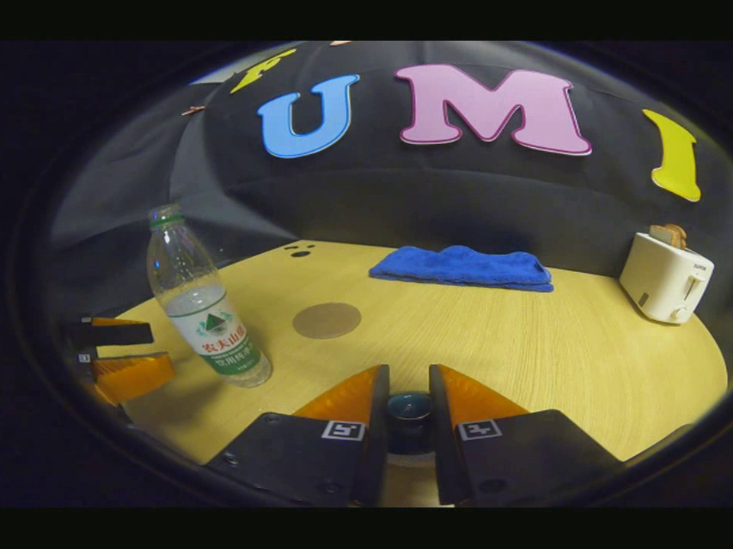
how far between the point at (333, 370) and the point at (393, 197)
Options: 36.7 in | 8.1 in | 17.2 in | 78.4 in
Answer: 17.2 in
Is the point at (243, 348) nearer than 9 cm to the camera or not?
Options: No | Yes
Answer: No
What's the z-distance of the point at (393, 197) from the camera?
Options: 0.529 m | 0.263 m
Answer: 0.529 m
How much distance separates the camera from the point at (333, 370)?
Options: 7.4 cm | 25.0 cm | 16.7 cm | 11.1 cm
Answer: 25.0 cm
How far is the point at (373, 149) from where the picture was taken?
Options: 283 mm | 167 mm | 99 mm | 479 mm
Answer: 479 mm
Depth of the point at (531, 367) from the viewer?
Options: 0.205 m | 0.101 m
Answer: 0.205 m
